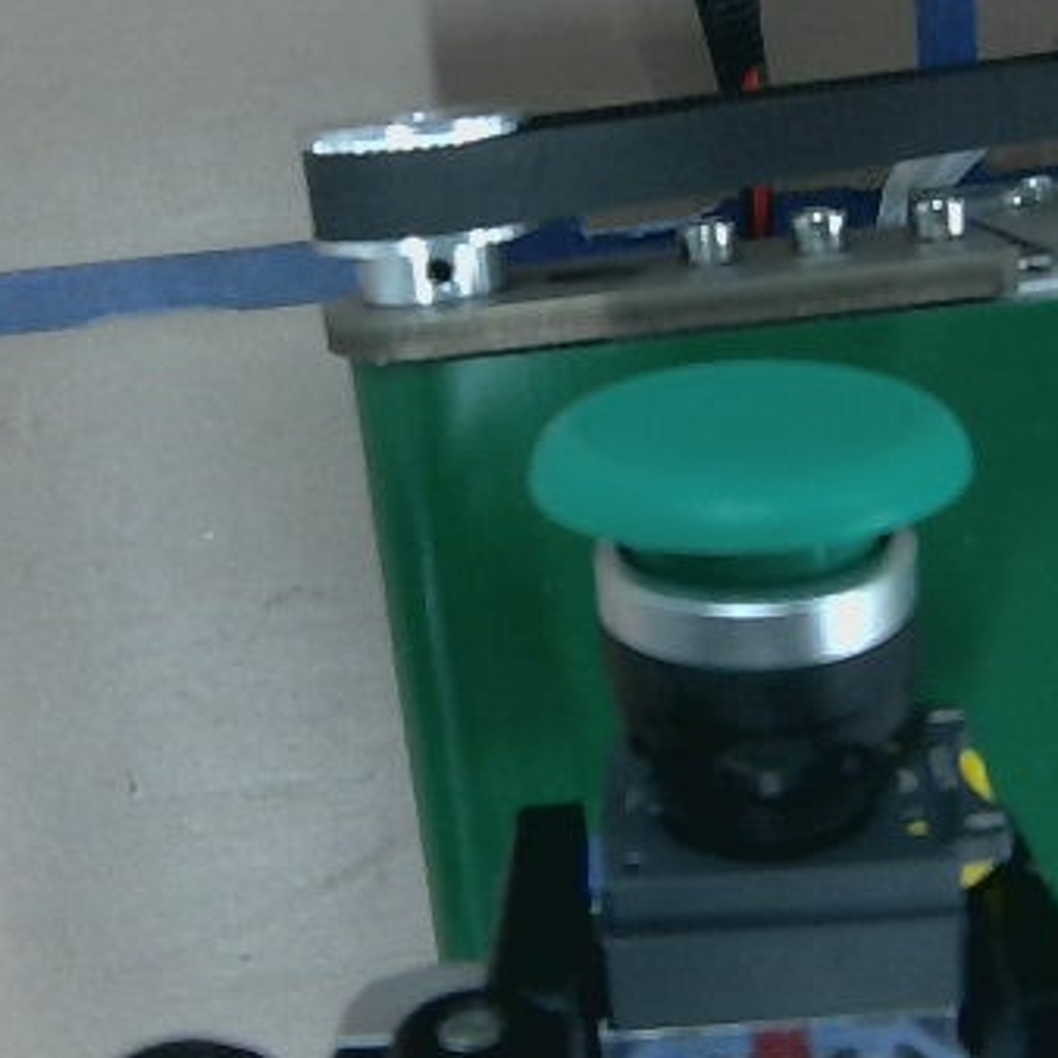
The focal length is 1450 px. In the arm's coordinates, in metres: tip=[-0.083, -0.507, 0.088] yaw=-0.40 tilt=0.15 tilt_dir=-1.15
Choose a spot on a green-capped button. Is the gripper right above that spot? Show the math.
Green-capped button: pixel (759, 467)
Where the gripper would land: (759, 892)
Error right in the image ≈ -0.003 m
Error up in the image ≈ 0.053 m
Image right, in the arm's axes = (cos(yaw), sin(yaw)) = (cos(-0.40), sin(-0.40)) = (0.921, -0.389)
Image up, in the arm's axes = (-sin(yaw), cos(yaw)) = (0.389, 0.921)
Move = error right × image right + error up × image up = -0.003 × (0.921, -0.389) + 0.053 × (0.389, 0.921) = (0.018, 0.050) m
Target = tip + move = (-0.083, -0.507) + (0.018, 0.050) = (-0.065, -0.457) m
Length of the move = √(0.018² + 0.050²) = 0.053 m
Lined up (within 0.02 m)? 0.053 ≥ 0.02, so no
